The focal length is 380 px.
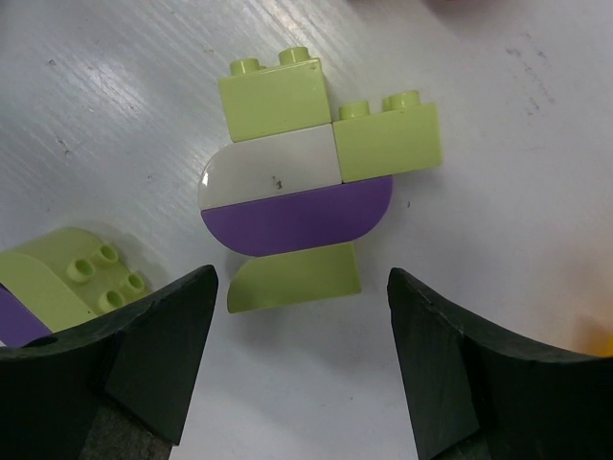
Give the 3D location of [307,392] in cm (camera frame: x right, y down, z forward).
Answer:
(-0.3, 7.7, 17.6)

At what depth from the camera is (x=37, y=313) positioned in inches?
5.28

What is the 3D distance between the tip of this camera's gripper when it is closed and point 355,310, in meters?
0.032

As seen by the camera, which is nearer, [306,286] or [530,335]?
[306,286]

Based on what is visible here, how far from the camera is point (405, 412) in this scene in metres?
0.176

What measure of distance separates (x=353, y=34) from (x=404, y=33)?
1.8 centimetres

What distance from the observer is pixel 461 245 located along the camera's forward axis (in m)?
0.152

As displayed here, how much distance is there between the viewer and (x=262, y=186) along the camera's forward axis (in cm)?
11.8

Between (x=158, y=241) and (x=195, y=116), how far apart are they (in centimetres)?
5.5

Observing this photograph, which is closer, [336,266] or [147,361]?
[147,361]

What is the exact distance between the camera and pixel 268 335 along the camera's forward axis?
0.168 metres

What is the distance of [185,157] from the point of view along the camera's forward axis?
147 mm

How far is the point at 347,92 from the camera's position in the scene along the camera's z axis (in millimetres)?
138

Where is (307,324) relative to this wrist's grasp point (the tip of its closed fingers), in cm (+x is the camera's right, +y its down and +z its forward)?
(0.3, 2.4, 1.6)

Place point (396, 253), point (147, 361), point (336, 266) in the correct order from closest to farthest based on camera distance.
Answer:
point (147, 361) → point (336, 266) → point (396, 253)

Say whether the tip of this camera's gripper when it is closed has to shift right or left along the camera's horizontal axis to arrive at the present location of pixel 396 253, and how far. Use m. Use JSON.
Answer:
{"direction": "right", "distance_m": 0.039}

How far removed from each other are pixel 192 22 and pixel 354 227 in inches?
3.68

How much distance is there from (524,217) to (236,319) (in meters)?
0.127

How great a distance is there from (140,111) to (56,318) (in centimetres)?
8.2

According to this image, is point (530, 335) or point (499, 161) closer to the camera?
point (499, 161)

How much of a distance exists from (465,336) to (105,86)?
0.486 feet

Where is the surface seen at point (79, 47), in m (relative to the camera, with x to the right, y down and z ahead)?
(-0.086, -0.067, 0.137)

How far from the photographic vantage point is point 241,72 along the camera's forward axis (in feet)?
0.365

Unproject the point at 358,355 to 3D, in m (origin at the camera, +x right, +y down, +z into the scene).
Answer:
(0.020, 0.057, 0.169)

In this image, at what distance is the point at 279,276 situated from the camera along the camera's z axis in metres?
0.128

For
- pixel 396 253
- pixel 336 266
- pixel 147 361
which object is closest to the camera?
pixel 147 361

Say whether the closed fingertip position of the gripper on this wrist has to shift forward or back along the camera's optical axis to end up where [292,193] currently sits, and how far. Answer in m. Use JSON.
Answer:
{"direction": "back", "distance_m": 0.031}
